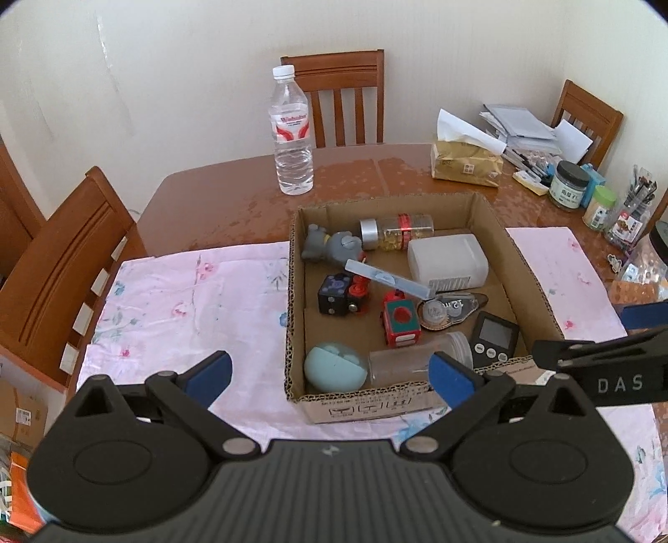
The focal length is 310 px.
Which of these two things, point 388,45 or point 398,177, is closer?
point 398,177

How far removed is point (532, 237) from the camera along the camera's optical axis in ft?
1.37

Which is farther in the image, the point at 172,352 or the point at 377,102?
the point at 377,102

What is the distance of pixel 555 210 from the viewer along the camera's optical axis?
18.36 inches

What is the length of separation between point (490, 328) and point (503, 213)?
0.866 ft

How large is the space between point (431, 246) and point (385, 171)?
274 millimetres

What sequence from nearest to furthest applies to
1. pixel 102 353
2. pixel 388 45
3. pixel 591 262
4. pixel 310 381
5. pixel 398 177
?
pixel 310 381 → pixel 102 353 → pixel 591 262 → pixel 398 177 → pixel 388 45

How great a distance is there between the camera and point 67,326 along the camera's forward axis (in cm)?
38.5

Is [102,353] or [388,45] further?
[388,45]

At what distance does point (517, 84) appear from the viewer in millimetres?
1017

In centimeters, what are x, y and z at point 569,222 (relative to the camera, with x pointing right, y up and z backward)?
(44.1, 10.7, -44.1)

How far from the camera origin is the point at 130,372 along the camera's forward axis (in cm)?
31.6

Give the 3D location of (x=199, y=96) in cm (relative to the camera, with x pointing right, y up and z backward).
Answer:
(-53.9, 75.7, -103.6)

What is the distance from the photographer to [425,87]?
1075 mm

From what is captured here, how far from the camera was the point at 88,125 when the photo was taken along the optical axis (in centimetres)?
100.3

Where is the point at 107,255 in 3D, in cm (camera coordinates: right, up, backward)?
(-43.4, 5.0, -49.1)

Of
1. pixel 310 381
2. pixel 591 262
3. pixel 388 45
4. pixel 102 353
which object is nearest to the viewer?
pixel 310 381

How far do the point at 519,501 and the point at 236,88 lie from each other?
1350 millimetres

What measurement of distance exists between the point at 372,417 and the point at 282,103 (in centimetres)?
43.0

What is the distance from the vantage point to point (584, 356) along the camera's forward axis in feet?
0.34

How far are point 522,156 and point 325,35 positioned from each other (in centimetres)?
84.9

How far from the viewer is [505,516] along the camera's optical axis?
0.04m

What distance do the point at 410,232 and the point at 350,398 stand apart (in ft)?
0.73
